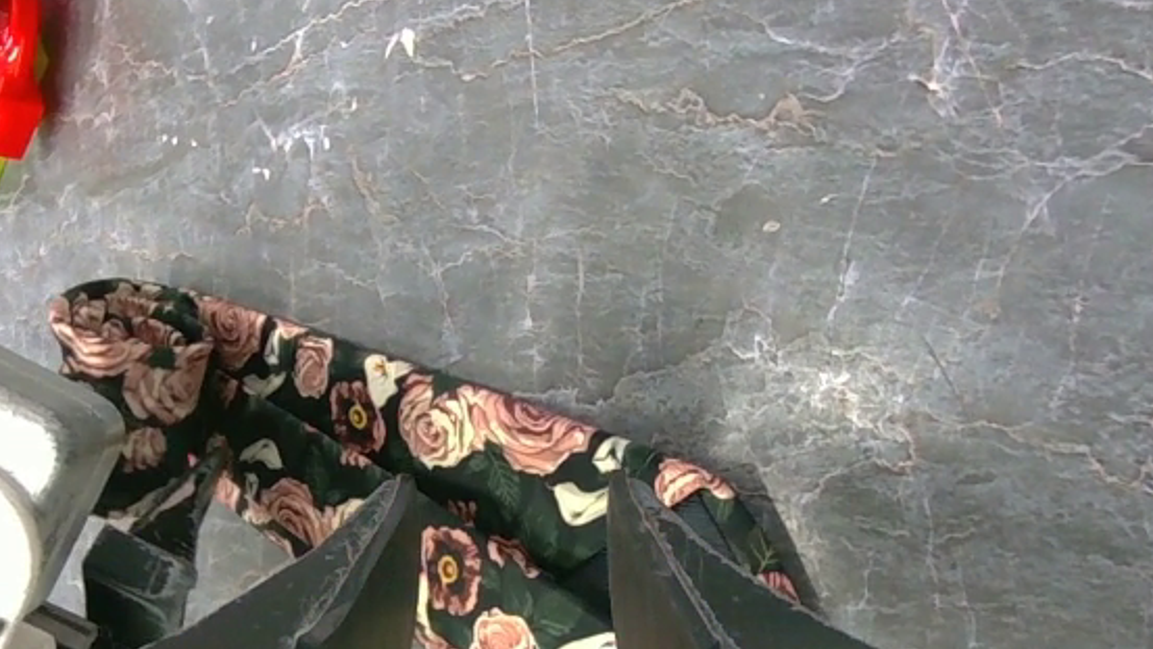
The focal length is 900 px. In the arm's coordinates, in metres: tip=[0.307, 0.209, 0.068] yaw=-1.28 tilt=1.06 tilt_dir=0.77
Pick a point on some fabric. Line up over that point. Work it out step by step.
Fabric: at (276, 414)
Spot straight below the gripper: (679, 476)
Error right in the image ≈ -0.138 m
Error up in the image ≈ 0.012 m
Image right, in the arm's axes = (cos(yaw), sin(yaw)) = (cos(-1.28), sin(-1.28)) = (0.287, -0.958)
Image up, in the arm's axes = (-sin(yaw), cos(yaw)) = (0.958, 0.287)
Move = error right × image right + error up × image up = -0.138 × (0.287, -0.958) + 0.012 × (0.958, 0.287) = (-0.028, 0.136) m
New position = tip + move = (0.307, 0.209) + (-0.028, 0.136) = (0.279, 0.345) m
Distance to move = √((-0.028)² + 0.136²) = 0.139 m
Lined up already (within 0.02 m)? 0.139 ≥ 0.02, so no
